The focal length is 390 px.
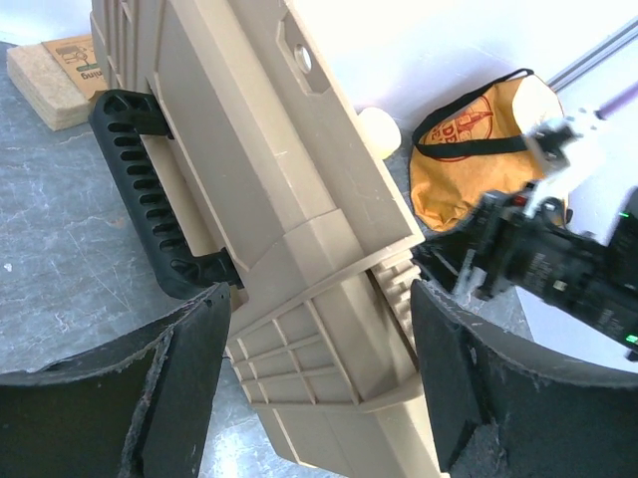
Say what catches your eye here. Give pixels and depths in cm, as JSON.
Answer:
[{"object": "lid", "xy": [300, 259], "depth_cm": 18.1}, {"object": "black top handle", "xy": [151, 190], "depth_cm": 23.1}, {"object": "small tan block", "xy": [55, 75], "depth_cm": 49.9}]

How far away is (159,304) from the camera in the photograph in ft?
1.652

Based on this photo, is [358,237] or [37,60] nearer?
[358,237]

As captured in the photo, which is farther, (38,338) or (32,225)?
(32,225)

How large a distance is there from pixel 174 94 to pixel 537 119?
2.416 feet

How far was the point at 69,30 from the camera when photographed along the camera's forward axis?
0.568 m

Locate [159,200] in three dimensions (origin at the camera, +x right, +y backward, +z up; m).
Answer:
(-0.101, -0.238, 0.024)

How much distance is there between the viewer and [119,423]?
0.068 m

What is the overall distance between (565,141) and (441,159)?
1.810 feet

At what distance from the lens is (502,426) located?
7.3 cm

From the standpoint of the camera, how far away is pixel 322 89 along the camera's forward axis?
18.4cm

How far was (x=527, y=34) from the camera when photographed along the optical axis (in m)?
0.753

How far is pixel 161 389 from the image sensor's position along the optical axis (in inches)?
3.39

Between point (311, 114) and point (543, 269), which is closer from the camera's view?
point (311, 114)

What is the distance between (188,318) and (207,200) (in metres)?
0.156

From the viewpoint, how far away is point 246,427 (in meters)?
0.501

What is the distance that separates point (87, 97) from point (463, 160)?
0.655 m

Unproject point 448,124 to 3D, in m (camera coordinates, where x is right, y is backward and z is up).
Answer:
(0.258, -0.815, 0.241)
